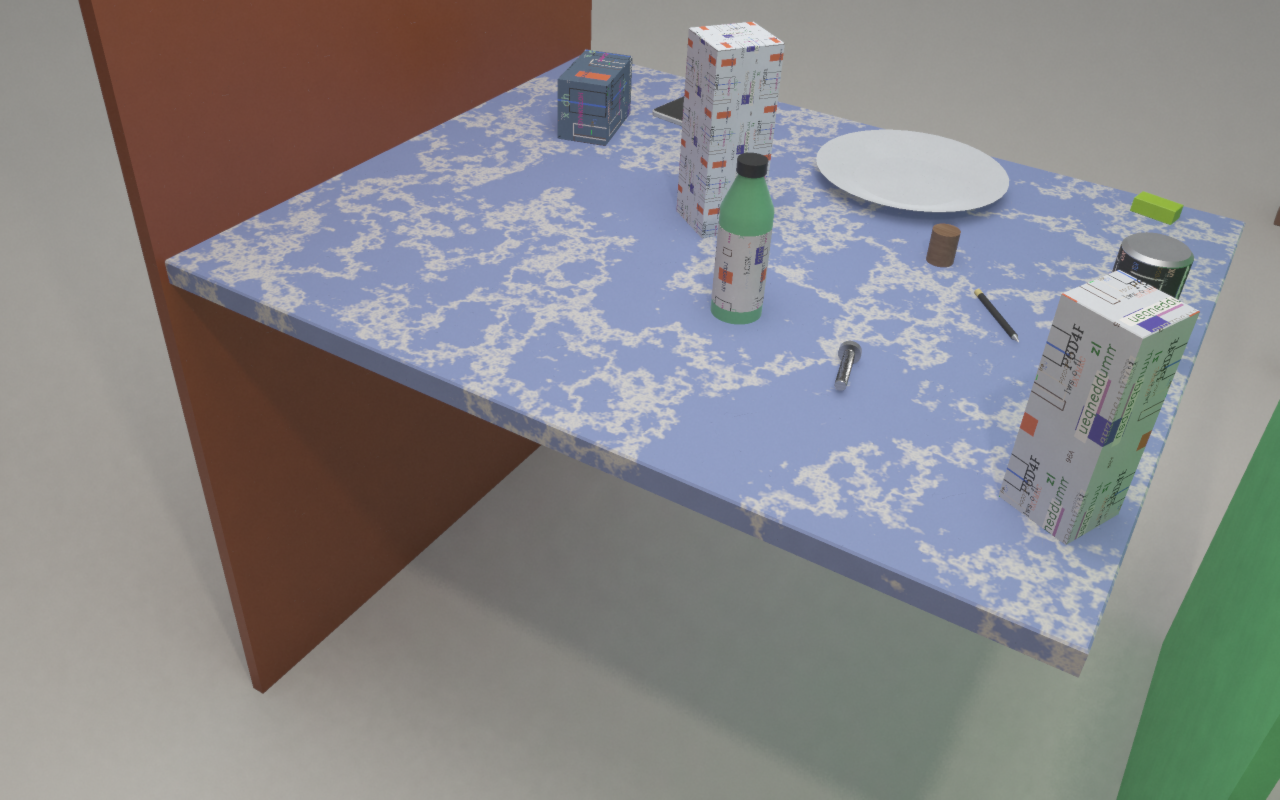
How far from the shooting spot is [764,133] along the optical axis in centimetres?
124.3

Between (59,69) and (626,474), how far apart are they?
331.4cm

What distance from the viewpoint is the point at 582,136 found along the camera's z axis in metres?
1.491

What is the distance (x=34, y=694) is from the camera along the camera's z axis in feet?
5.264

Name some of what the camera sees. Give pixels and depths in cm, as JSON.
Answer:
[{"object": "box", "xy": [724, 114], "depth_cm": 120.9}, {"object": "cylinder", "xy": [943, 245], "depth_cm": 124.7}]

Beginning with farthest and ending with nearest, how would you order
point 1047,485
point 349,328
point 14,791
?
1. point 14,791
2. point 349,328
3. point 1047,485

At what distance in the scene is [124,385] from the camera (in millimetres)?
2205

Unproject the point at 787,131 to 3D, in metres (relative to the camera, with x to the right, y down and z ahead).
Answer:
(0.207, -0.376, 1.557)

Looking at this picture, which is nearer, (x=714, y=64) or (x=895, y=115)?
(x=714, y=64)

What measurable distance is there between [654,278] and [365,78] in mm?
468

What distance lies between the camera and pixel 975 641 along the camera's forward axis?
5.780 feet

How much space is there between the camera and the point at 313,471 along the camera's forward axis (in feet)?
5.072

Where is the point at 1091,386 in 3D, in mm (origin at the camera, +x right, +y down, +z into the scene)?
(338, -10, 831)

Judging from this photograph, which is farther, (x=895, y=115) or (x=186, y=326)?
(x=895, y=115)

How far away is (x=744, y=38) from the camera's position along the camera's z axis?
1193mm

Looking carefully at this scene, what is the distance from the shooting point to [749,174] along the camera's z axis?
3.481 feet

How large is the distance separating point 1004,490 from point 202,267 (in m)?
0.848

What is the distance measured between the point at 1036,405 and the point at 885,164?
0.671 metres
